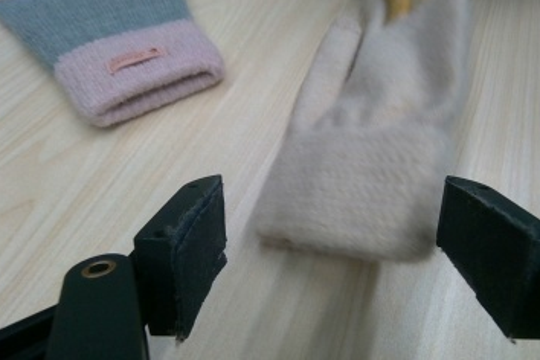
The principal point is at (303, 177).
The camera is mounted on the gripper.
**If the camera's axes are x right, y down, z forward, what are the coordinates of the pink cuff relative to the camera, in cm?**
-9.3, -5.3, 17.0

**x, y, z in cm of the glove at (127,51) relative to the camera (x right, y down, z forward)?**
-9.7, -7.0, 18.2

